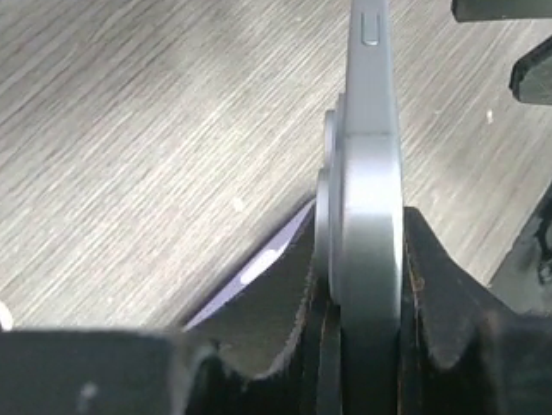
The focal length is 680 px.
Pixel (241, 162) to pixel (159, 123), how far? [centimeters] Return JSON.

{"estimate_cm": 4.2}

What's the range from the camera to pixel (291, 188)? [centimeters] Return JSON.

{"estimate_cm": 30.1}

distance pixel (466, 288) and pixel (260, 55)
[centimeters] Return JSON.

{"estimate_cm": 19.9}

